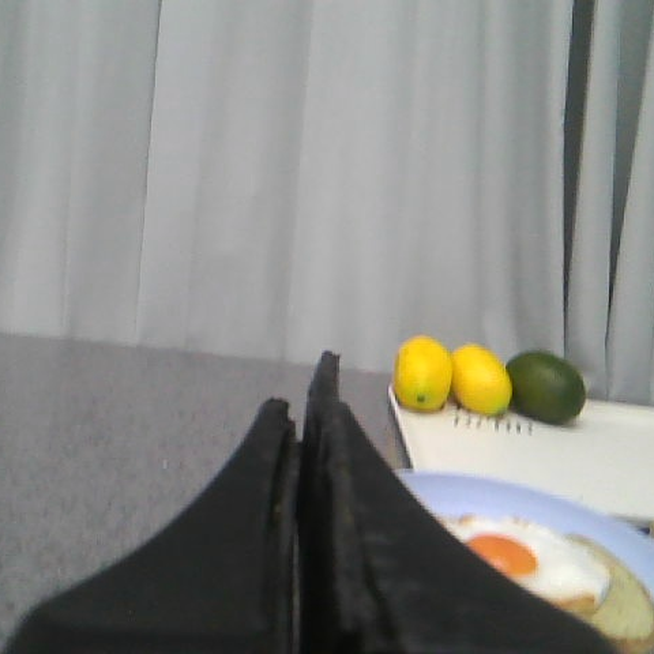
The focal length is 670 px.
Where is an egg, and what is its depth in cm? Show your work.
Position in the image: (515, 559)
Edge pixels: (462, 518), (606, 594)
Size in pixels = √((606 - 462)² + (594 - 518)²) = 163 px
Real size ≈ 8.8 cm
Depth = focal length · real size / size in pixels = 670 · 8.8 / 163 = 36.2 cm
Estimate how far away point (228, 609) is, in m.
0.058
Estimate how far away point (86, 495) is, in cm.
45.4
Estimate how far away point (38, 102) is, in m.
0.765
